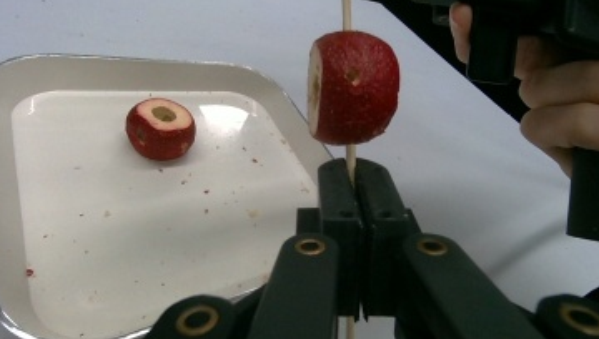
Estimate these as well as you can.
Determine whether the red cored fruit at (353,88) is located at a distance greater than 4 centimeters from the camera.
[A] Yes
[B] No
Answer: [A]
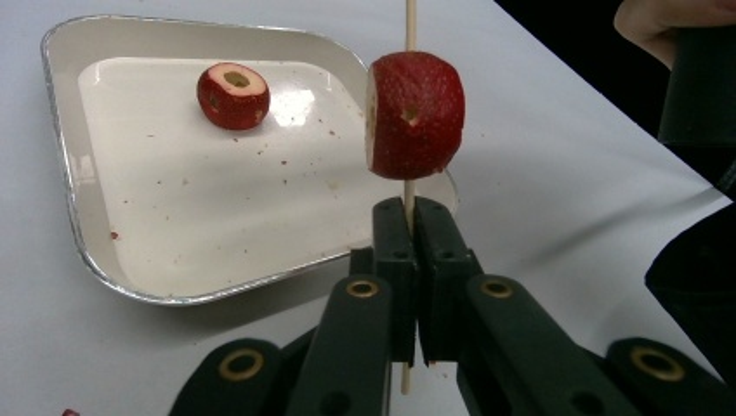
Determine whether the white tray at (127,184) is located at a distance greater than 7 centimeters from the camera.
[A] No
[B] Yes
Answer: [B]
